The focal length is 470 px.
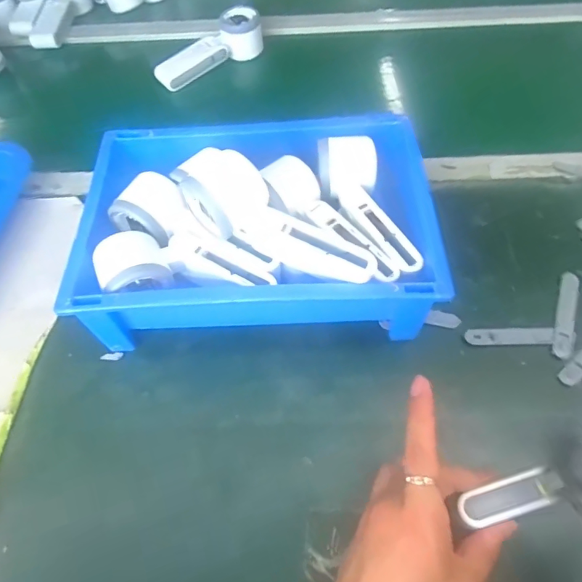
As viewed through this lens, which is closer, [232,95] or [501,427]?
[501,427]

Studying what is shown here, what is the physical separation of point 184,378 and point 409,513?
0.22 metres

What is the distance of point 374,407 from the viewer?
392 millimetres

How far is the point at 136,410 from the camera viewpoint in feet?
1.33

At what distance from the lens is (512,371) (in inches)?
15.89

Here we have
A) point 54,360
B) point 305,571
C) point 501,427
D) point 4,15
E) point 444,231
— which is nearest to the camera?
point 305,571

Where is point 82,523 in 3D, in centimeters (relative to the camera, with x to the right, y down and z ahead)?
(-15.8, 17.6, 35.8)

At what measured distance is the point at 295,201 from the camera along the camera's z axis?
430mm

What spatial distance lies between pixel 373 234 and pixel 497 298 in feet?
0.47

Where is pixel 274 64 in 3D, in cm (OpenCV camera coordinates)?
(-2.6, -36.3, 75.4)

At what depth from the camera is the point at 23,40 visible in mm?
732

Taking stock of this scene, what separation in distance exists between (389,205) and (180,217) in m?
0.20

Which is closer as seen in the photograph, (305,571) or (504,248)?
(305,571)

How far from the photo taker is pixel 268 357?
42.8 centimetres

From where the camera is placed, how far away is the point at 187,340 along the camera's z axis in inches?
17.42

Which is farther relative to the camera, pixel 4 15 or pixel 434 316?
pixel 4 15

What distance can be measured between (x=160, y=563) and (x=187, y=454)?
0.257 feet

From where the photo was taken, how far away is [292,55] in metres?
0.75

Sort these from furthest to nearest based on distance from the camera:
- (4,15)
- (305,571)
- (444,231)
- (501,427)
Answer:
(4,15) > (444,231) > (501,427) > (305,571)

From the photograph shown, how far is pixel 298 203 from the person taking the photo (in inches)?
16.86

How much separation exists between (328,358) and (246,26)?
1.707ft

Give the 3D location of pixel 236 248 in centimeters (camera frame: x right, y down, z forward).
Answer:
(-4.7, -3.7, 40.2)

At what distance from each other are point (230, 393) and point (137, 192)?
19.9 centimetres
